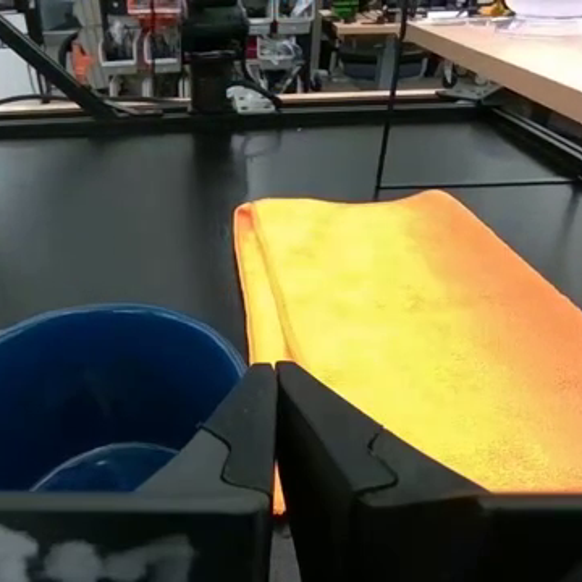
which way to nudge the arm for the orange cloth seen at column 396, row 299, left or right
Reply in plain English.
That's right.
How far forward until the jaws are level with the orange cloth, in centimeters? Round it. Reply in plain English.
The orange cloth: 23 cm.
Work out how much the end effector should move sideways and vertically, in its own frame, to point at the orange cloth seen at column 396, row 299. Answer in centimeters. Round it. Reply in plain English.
The gripper should go 10 cm right and 7 cm down.
